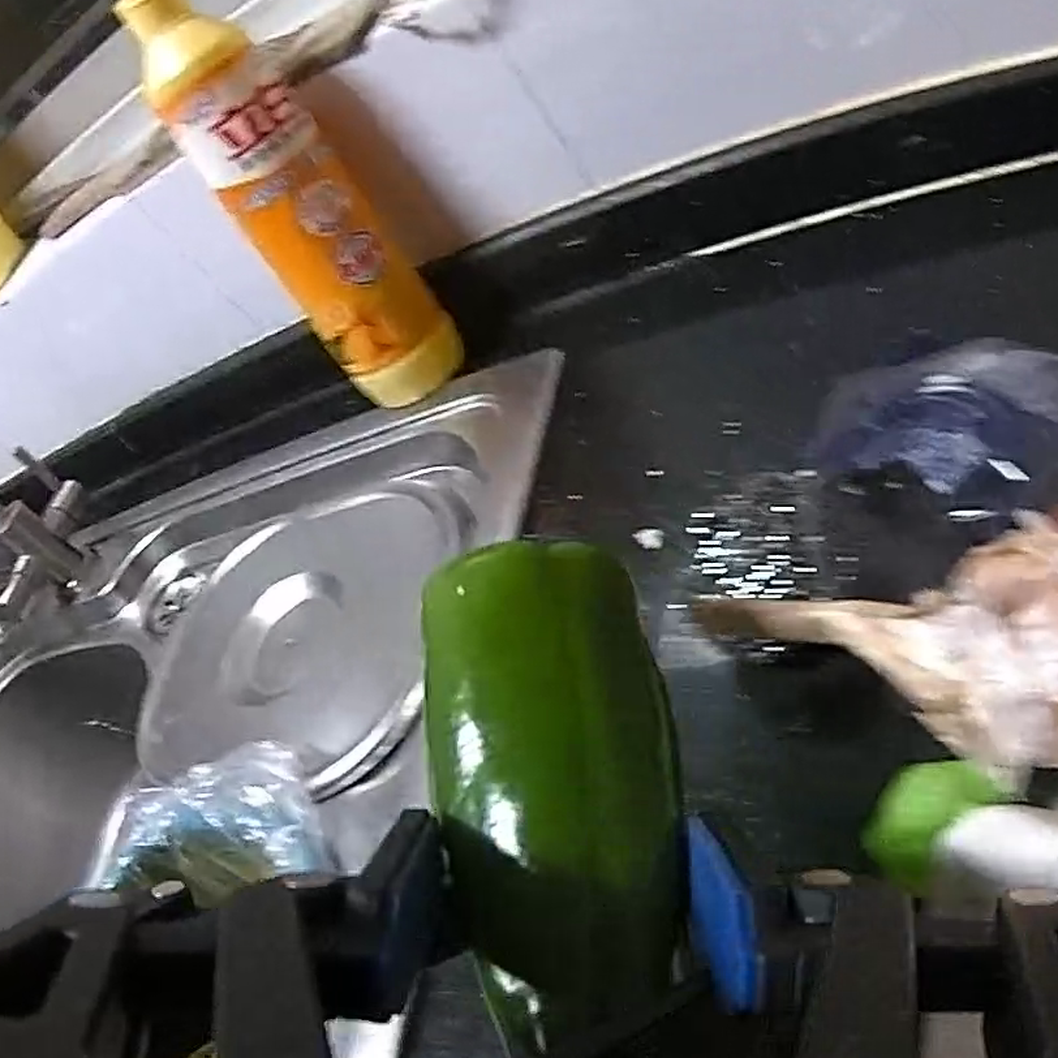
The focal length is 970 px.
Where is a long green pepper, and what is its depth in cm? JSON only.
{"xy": [553, 758], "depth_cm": 14.2}
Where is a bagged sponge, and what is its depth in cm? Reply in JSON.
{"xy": [214, 837], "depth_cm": 39.3}
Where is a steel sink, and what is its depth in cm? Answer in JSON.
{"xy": [214, 654], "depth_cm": 47.7}
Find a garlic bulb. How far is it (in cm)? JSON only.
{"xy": [1022, 641], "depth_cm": 18.2}
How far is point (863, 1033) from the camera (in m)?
0.066
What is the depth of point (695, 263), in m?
0.427
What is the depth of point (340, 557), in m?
0.457
